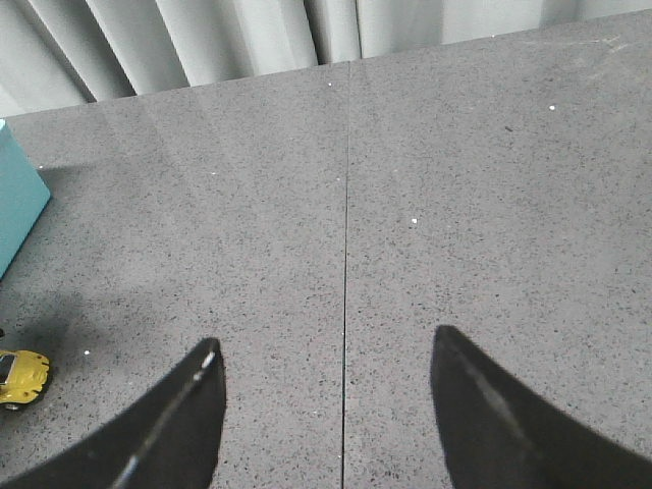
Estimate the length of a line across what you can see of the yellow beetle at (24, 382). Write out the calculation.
Physical size: about 4.2 cm
Edge pixels: (24, 350), (24, 403)
Size in the image = 403 - 350 = 53 px
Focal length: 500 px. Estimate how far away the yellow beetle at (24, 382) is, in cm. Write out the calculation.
Depth = focal length * physical size / size in the image = 500 * 4.2 / 53 = 39.6 cm
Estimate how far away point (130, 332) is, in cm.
43.7
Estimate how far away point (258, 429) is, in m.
0.357
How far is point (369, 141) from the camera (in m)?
0.549
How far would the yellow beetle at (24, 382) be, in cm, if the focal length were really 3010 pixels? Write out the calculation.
Depth = focal length * physical size / size in the image = 3010 * 4.2 / 53 = 238.5 cm
